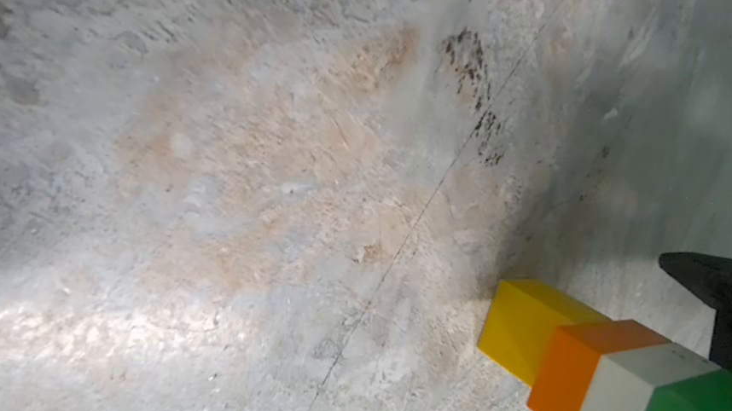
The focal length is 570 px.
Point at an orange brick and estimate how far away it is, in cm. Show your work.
Location: (580, 344)
Edges: (533, 410), (626, 320)
Span in pixels = sqrt((626 - 533)**2 + (410 - 320)**2) = 129 px
True span ~ 5.0 cm
Depth = focal length * true span / span in pixels = 570 * 5.0 / 129 = 22.1 cm
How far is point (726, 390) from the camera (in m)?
0.197
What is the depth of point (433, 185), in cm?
20.1
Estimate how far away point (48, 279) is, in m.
0.129
